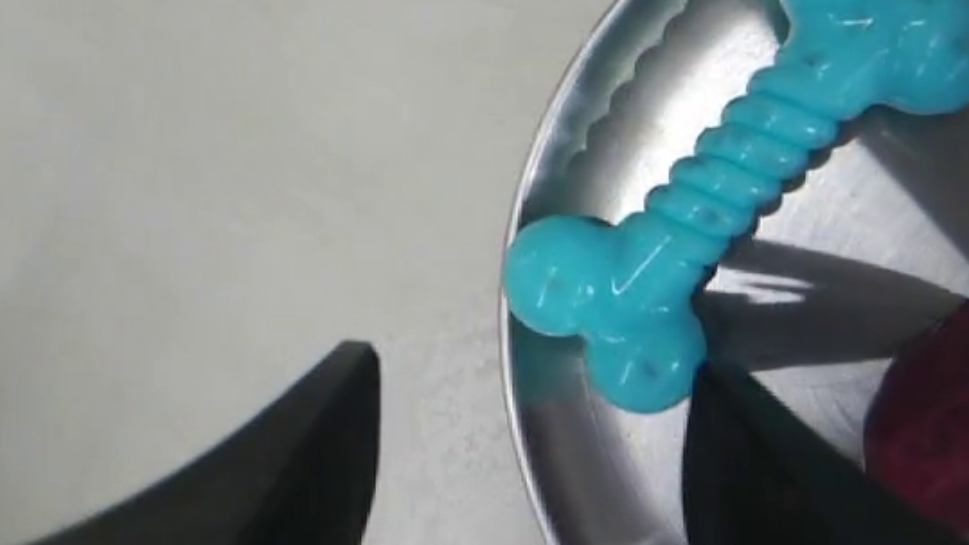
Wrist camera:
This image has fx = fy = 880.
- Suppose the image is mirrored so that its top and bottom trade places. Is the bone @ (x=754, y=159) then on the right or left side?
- right
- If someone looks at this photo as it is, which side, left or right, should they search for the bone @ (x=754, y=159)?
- right
